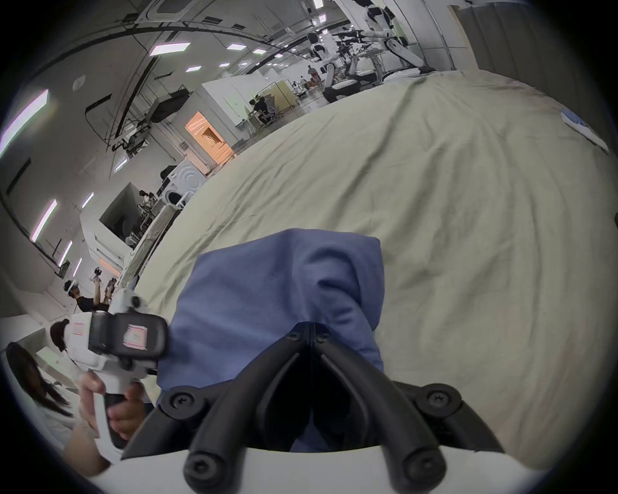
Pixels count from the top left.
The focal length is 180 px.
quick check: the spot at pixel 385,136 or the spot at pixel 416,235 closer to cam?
The spot at pixel 416,235
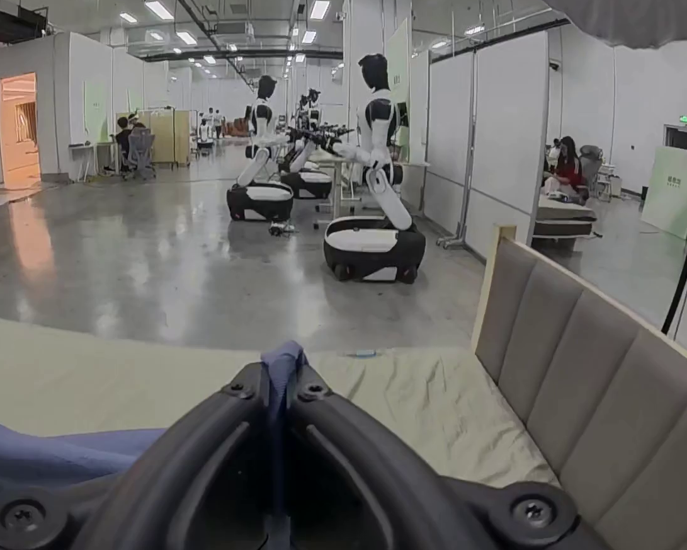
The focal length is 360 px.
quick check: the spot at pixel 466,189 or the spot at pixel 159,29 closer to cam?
The spot at pixel 466,189
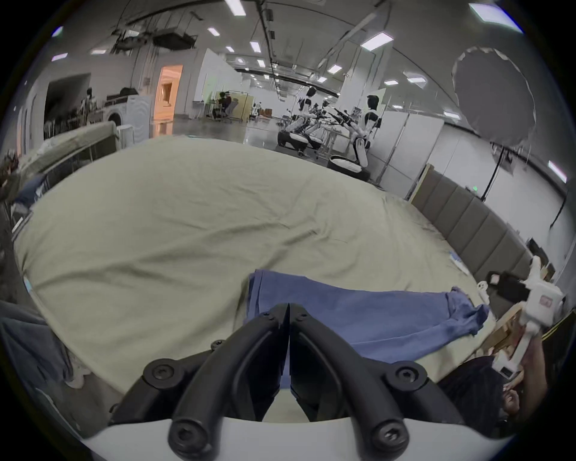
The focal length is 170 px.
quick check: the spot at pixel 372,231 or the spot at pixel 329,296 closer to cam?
The spot at pixel 329,296
